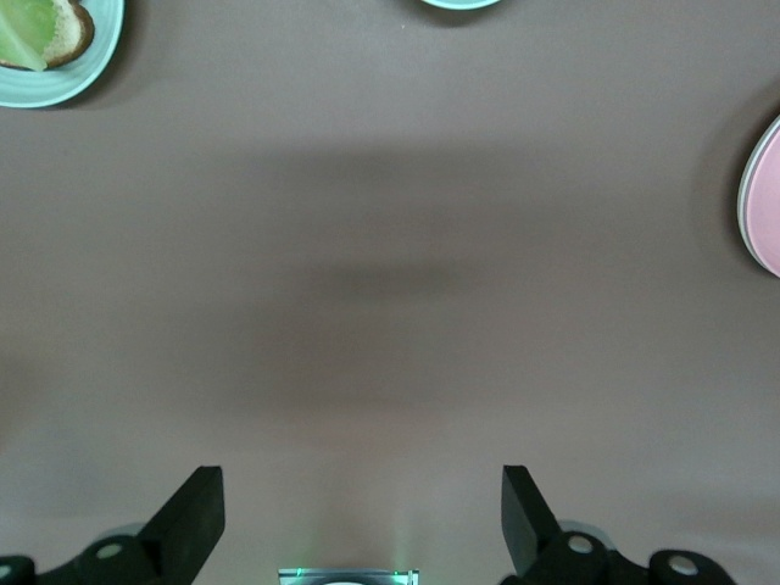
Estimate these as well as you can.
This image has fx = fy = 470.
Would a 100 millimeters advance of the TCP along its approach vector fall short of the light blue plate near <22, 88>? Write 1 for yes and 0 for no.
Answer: 1
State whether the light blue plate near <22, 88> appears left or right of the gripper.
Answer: left
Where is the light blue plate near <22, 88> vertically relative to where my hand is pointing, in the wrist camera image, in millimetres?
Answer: 212 millimeters up
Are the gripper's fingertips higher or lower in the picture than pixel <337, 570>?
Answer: higher
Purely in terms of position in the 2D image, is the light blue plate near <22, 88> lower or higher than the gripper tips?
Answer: higher
